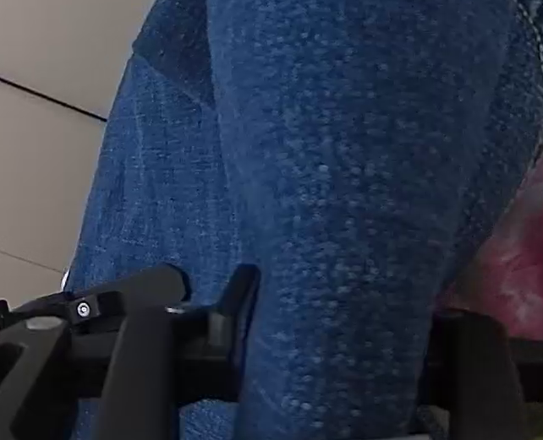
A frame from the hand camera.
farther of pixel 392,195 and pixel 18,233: pixel 18,233
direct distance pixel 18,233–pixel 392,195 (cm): 170.6
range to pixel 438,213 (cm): 8.7
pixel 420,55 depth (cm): 8.2
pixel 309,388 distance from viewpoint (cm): 8.2
